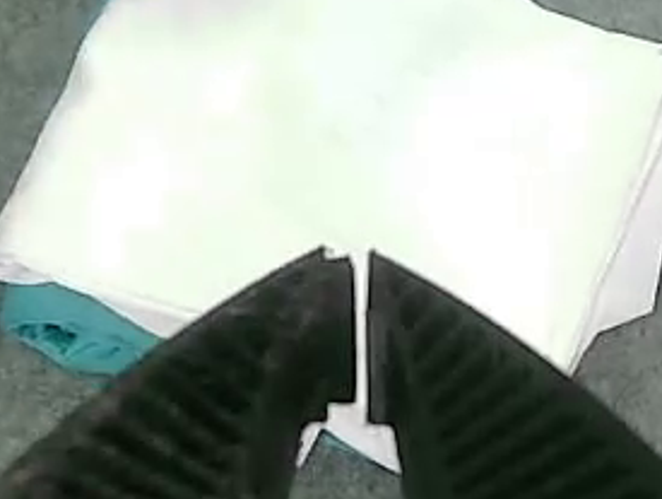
Query: Distance from pixel 181,459 to the white shirt at 340,107?
A. 9.9 centimetres B. 20.5 centimetres C. 4.8 centimetres
Result: B
Query: How far is it from pixel 131,304 over to pixel 619,213?
A. 13.8 centimetres B. 9.6 centimetres
Result: A
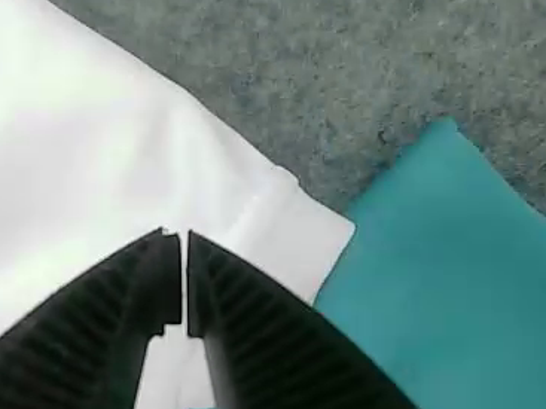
Query: Distance from the folded teal shirt at 467,333 to pixel 130,289?
A. 36.1 centimetres B. 11.6 centimetres C. 20.5 centimetres
Result: B
Query: How far is it from pixel 476,396 over to pixel 534,133?
A. 15.7 centimetres B. 7.7 centimetres
Result: B
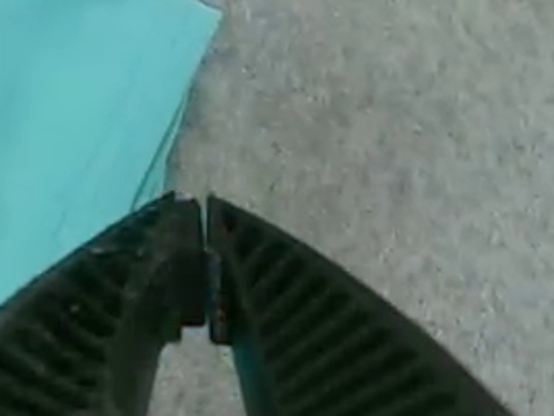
Query: Distance from pixel 464,249 to pixel 17,65?
A. 22.7 centimetres B. 11.1 centimetres
Result: A
Query: How far is it from pixel 344,390 over to pixel 23,222?
A. 21.1 centimetres B. 13.8 centimetres C. 32.1 centimetres
Result: A
